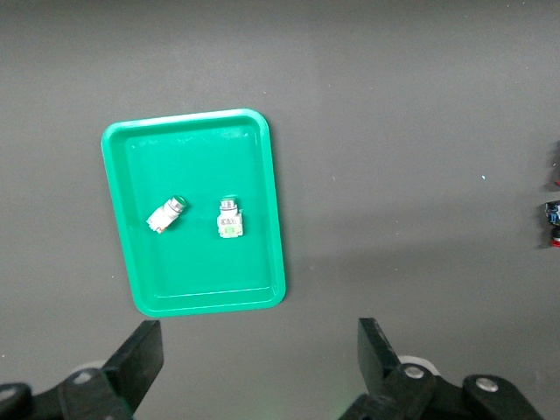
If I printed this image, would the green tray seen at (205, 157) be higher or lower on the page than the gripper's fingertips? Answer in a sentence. In the image, the green tray seen at (205, 157) appears higher than the gripper's fingertips.
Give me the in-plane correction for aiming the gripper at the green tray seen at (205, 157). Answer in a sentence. Getting the TCP in line with the green tray seen at (205, 157) takes 11.8 cm left and 11.9 cm up.
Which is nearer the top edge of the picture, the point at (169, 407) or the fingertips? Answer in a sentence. The fingertips are closer to the top edge than the point at (169, 407).
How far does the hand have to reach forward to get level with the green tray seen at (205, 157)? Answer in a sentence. Along the tool axis, the green tray seen at (205, 157) sits beyond the tool tip by 40.4 cm.
